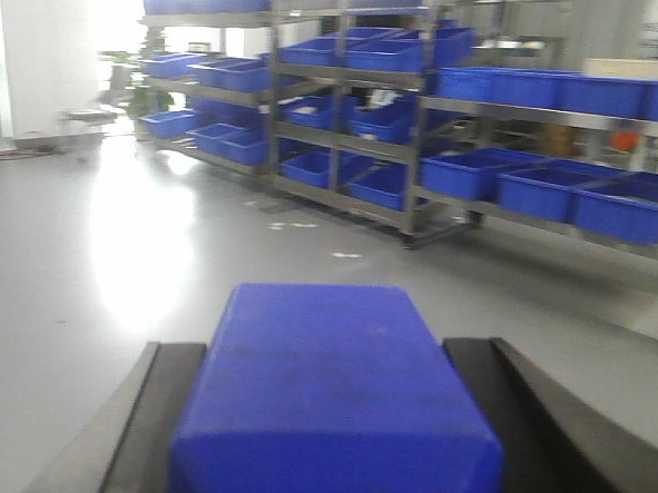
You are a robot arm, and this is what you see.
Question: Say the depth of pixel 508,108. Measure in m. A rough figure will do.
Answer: 2.31 meters

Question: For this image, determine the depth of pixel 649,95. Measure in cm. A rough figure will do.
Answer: 191 centimeters

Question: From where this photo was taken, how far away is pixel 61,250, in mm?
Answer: 2958 millimeters

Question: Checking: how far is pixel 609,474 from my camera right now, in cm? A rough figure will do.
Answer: 7 centimeters

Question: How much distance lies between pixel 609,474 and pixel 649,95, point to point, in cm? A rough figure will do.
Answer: 219 centimeters

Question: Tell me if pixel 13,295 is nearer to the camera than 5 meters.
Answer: Yep

